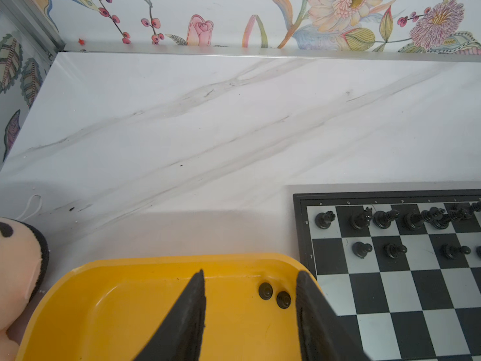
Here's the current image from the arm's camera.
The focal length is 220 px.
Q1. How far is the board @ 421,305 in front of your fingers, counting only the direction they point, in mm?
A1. about 79 millimeters

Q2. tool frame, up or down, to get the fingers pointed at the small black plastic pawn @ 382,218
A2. down

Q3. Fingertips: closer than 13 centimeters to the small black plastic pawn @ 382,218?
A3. no

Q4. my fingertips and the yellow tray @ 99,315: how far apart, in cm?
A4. about 23.0 centimeters

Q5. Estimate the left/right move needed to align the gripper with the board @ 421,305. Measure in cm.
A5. 18.1 centimeters right

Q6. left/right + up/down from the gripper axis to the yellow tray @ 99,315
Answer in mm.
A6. 157 millimeters left, then 150 millimeters down

